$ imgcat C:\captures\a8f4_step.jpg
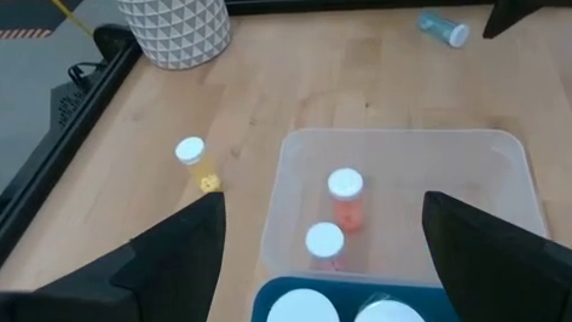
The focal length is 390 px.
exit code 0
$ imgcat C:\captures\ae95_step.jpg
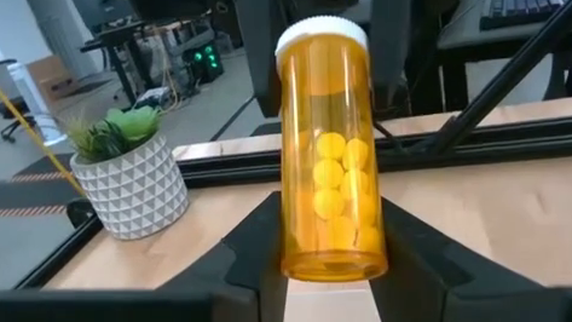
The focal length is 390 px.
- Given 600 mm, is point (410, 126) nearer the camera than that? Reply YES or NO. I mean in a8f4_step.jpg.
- YES
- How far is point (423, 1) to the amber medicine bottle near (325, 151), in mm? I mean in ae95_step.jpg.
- 93 mm
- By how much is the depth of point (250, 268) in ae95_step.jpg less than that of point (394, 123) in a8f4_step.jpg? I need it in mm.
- 342 mm
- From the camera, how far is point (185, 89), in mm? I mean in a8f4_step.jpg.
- 503 mm
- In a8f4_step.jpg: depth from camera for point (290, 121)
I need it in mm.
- 435 mm
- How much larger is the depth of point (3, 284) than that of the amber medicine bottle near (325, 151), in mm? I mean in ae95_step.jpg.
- 2023 mm
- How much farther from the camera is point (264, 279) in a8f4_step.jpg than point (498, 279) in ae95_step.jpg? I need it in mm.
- 268 mm
